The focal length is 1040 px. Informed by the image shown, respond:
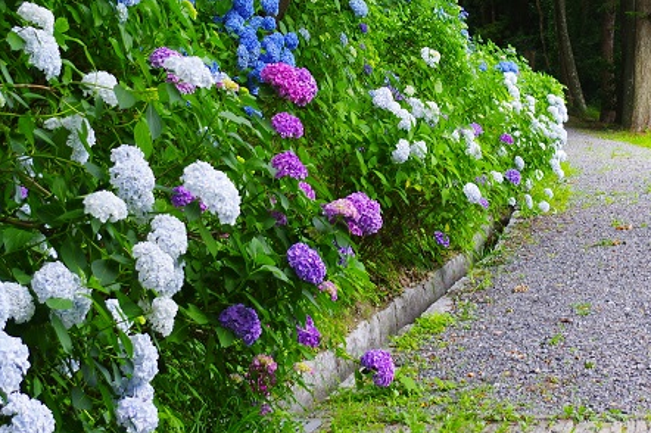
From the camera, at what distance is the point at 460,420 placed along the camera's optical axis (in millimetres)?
3782

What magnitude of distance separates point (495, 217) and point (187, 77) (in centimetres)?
503

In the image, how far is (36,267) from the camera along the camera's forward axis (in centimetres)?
264

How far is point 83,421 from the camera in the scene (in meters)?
2.72

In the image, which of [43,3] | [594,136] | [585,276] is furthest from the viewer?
[594,136]

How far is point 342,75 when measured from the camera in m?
5.55

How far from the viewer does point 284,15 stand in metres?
6.02

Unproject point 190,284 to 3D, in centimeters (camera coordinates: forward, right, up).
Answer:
(331, -41, -21)

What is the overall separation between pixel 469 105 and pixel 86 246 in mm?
4763

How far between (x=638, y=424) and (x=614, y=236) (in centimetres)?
397

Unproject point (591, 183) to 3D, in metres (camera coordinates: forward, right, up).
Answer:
(10.51, 2.72, 0.33)

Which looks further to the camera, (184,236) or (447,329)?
(447,329)

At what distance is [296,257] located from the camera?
3.34m

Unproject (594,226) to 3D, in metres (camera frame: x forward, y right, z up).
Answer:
(7.94, 2.07, -0.08)

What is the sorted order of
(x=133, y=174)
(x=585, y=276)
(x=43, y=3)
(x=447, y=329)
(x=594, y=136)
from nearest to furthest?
(x=133, y=174) < (x=43, y=3) < (x=447, y=329) < (x=585, y=276) < (x=594, y=136)

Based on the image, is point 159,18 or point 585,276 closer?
point 159,18

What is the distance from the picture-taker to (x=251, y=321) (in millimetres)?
3274

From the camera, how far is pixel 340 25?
20.3ft

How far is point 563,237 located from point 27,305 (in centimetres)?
566

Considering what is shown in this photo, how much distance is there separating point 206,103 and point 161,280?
0.84 m

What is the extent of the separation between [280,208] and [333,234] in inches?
10.4

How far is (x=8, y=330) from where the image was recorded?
2546 millimetres

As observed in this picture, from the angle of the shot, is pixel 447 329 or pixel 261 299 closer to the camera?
pixel 261 299
